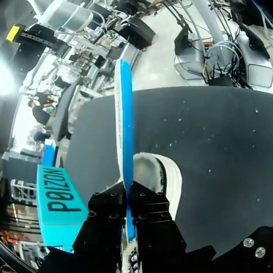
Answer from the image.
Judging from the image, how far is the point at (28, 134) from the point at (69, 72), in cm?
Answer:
~269.0 cm
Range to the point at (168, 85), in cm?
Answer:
~115.0 cm
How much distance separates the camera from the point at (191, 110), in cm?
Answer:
~17.2 cm
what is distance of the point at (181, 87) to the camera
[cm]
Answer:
~19.5 cm
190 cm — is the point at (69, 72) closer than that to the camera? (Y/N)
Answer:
N
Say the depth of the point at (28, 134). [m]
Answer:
~3.015 m
